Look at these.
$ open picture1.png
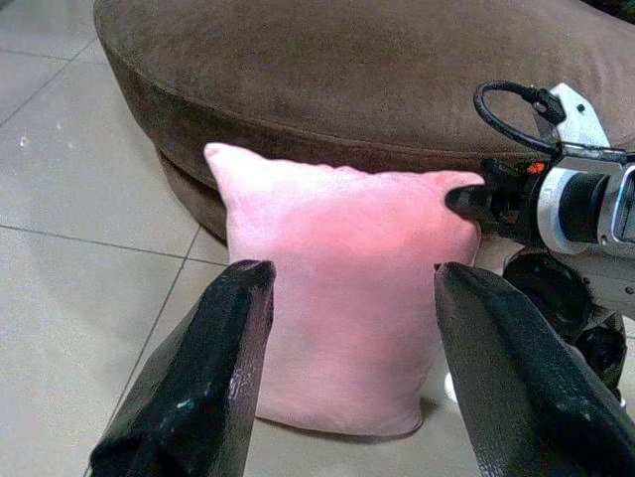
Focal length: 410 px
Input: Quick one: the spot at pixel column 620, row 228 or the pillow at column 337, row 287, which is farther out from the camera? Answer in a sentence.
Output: Between the pillow at column 337, row 287 and the spot at pixel column 620, row 228, the one lying at greater depth is the pillow at column 337, row 287.
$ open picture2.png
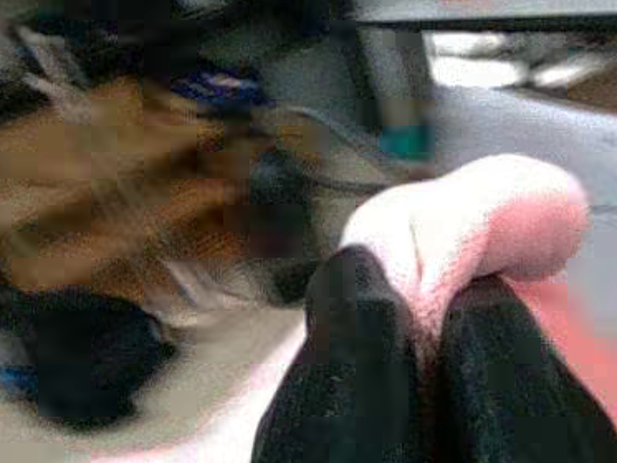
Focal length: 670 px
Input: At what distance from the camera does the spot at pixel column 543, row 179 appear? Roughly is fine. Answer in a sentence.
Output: The distance between the lens and the spot at pixel column 543, row 179 is 4 in.
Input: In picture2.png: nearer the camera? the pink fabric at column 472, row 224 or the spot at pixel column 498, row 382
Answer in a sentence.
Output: Of the pink fabric at column 472, row 224 and the spot at pixel column 498, row 382, the camera is closer to the spot at pixel column 498, row 382.
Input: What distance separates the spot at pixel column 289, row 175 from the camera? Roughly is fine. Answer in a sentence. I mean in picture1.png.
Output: The distance between the lens and the spot at pixel column 289, row 175 is 15 in.
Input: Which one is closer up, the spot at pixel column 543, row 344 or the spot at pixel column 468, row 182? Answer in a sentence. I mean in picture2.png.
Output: Between the spot at pixel column 543, row 344 and the spot at pixel column 468, row 182, the lens is nearest to the spot at pixel column 543, row 344.
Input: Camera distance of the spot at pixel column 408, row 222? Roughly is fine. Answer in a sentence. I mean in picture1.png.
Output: The camera's distance to the spot at pixel column 408, row 222 comes out to 14 in.
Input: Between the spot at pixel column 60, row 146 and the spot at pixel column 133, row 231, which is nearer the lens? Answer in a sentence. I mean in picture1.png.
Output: Of the spot at pixel column 133, row 231 and the spot at pixel column 60, row 146, the one in front from the camera's view is the spot at pixel column 133, row 231.
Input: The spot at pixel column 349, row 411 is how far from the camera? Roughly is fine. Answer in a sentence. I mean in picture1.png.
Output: In camera coordinates, the spot at pixel column 349, row 411 has a depth of 19 in.
